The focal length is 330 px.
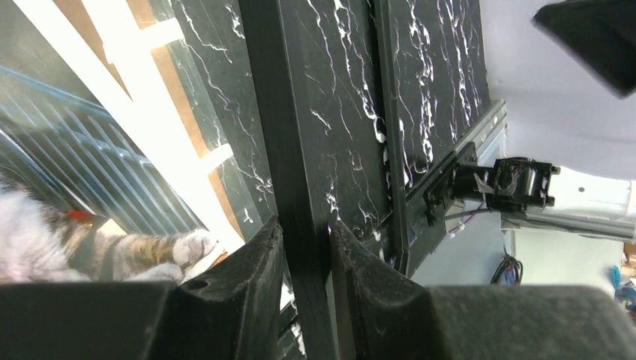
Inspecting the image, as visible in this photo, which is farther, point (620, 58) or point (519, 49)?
point (519, 49)

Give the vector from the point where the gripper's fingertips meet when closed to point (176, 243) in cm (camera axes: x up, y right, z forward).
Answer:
(-2.9, -10.2, 9.9)

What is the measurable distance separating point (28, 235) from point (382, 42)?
0.381 meters

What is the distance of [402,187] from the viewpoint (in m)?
0.468

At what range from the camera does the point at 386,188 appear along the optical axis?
446 mm

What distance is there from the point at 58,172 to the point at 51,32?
0.081 m

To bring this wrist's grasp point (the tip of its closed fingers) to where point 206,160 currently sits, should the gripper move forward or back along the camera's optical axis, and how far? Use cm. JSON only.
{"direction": "forward", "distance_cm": 11.0}

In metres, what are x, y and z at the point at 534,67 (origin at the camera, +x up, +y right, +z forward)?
(0.236, 0.455, 0.656)

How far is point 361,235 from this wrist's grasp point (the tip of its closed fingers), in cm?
28.1

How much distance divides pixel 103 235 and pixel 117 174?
0.041 meters

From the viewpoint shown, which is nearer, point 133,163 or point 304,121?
point 304,121

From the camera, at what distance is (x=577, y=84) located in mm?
625

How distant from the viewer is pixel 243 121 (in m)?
0.281

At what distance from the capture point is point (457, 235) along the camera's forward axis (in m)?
0.636

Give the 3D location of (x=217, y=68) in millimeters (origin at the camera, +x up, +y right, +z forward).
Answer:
(92, -76, 259)

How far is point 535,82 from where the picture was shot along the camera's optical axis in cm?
66.9

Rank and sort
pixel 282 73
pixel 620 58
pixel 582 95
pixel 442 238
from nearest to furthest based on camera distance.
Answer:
pixel 282 73, pixel 620 58, pixel 442 238, pixel 582 95

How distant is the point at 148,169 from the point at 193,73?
7.9 centimetres

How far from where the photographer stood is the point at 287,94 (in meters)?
0.118

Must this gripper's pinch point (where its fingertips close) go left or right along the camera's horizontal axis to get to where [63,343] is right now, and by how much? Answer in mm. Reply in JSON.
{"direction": "left", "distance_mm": 21}

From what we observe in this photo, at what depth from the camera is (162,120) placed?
0.233 m

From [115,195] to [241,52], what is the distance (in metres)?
0.150

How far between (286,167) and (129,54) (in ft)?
0.535

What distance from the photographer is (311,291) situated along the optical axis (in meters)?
0.133

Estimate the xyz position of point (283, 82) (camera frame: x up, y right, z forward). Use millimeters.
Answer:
(36, -10, 117)

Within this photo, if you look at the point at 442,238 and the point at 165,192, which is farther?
the point at 442,238

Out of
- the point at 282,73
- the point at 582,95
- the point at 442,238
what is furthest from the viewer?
the point at 582,95
